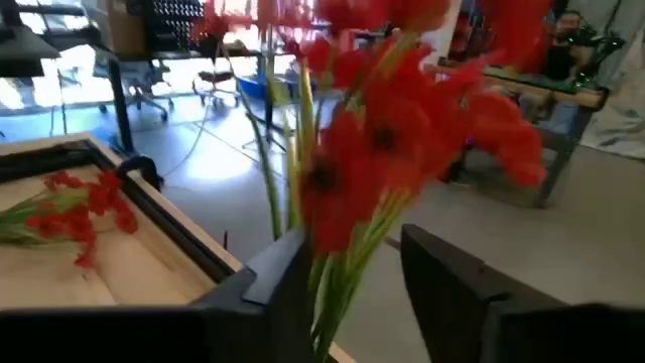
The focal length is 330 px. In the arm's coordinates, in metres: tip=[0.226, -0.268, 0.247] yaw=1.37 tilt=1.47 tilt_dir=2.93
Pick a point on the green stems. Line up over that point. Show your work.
Green stems: at (338, 267)
Spot straight below the gripper: (361, 238)
Offset right in the image: about -0.006 m
Offset up in the image: about -0.002 m
Image right, in the arm's axes = (cos(yaw), sin(yaw)) = (cos(1.37), sin(1.37)) = (0.199, 0.980)
Image up, in the arm's axes = (-sin(yaw), cos(yaw)) = (-0.980, 0.199)
Move = offset right * image right + offset up * image up = -0.006 * (0.199, 0.980) + (-0.002) * (-0.980, 0.199) = (0.001, -0.006) m
Goal = tip + move = (0.226, -0.268) + (0.001, -0.006) = (0.227, -0.274) m
Distance to move = sqrt(0.001^2 + (-0.006)^2) = 0.006 m
Lined up already (within 0.02 m)? 0.006 < 0.02, so yes
